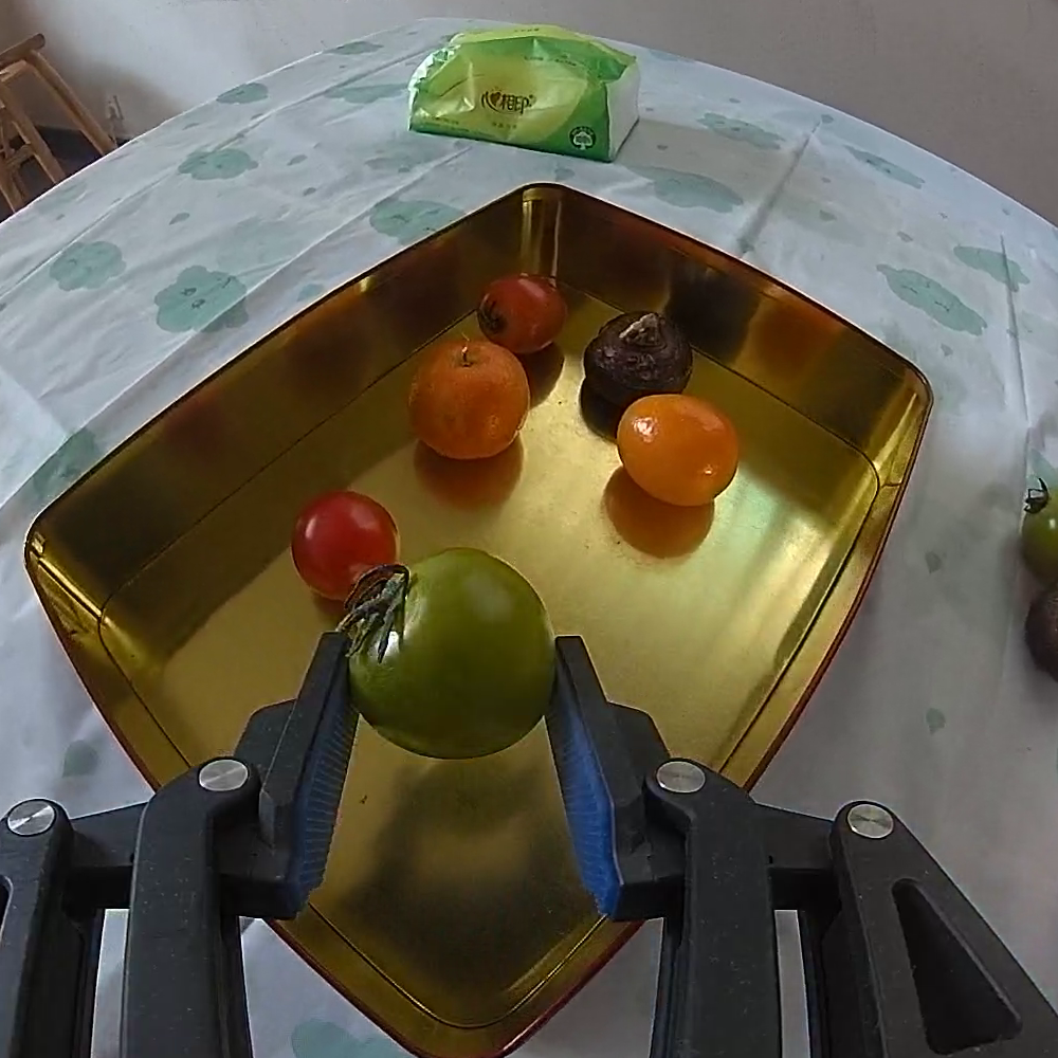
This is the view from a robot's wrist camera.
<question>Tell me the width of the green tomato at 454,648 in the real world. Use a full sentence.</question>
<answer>The real width of the green tomato at 454,648 is roughly 3.5 cm.</answer>
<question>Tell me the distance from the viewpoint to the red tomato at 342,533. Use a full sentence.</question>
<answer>The red tomato at 342,533 lies at roughly 17.7 cm from the camera.</answer>
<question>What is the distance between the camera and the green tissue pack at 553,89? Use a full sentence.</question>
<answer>Looking through the camera, the green tissue pack at 553,89 is about 33.2 cm away.</answer>
